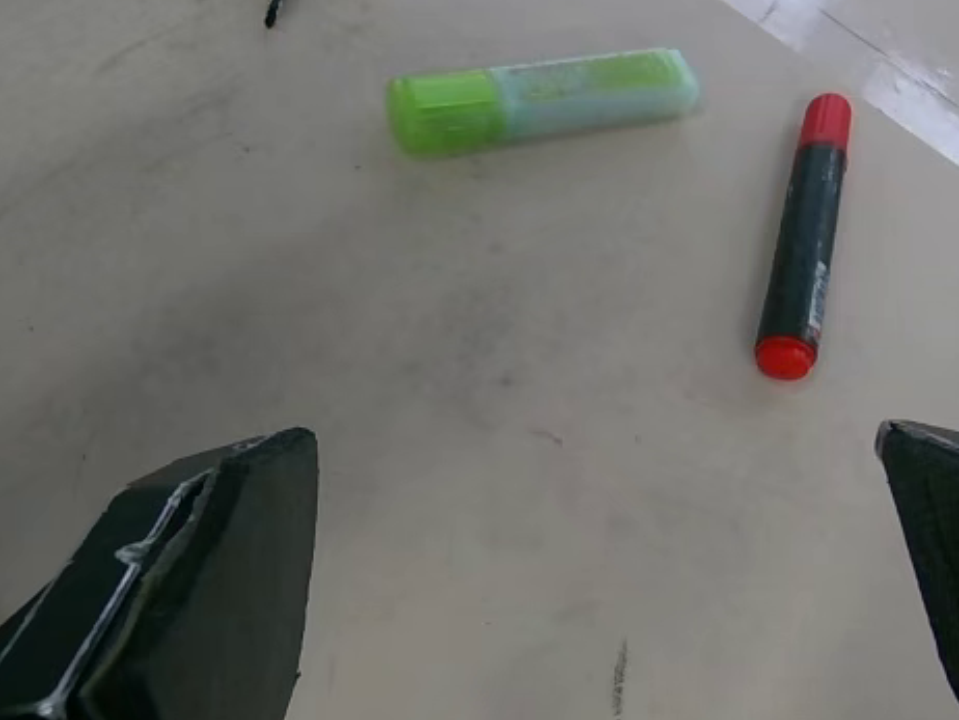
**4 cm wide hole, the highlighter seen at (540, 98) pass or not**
Yes.

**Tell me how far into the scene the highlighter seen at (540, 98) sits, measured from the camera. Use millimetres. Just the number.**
235

